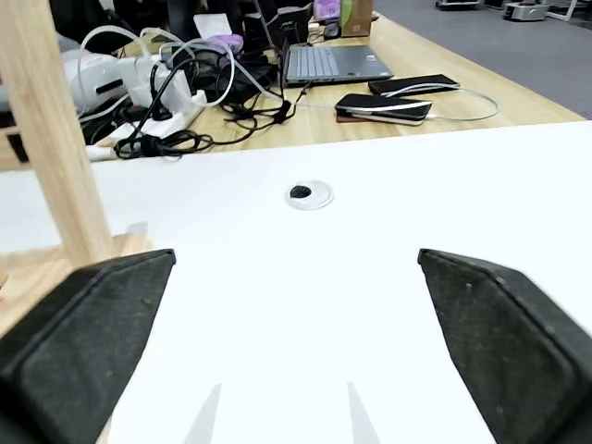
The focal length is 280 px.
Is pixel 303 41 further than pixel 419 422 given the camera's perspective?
Yes

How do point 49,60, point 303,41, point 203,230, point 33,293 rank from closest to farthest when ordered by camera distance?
point 49,60 < point 33,293 < point 203,230 < point 303,41

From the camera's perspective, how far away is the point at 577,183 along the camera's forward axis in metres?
0.32

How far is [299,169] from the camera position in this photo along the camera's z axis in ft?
1.24

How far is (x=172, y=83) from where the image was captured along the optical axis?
46.4 cm

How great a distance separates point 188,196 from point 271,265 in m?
0.16

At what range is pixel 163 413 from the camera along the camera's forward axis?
0.18m

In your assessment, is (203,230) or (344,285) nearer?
(344,285)

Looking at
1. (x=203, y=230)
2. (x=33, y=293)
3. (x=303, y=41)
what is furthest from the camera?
(x=303, y=41)

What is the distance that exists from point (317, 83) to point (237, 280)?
1.885 ft

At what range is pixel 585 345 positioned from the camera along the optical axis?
1.84 inches

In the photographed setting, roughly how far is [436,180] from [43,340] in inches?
14.52

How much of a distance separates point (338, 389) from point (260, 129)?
42.2 centimetres

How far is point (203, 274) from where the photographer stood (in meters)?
0.26

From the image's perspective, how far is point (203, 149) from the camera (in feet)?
1.44

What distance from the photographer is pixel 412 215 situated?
0.30 metres

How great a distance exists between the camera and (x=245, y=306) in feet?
0.76

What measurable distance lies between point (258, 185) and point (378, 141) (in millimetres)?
200

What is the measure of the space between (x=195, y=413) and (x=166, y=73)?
50.0 cm

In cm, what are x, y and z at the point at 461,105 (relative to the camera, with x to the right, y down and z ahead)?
(29.6, -23.8, 50.3)

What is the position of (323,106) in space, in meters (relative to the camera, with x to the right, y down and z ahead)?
(0.054, -0.258, 0.548)

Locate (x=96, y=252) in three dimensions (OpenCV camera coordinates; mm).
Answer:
(-147, 10, 208)

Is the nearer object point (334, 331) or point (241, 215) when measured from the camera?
point (334, 331)
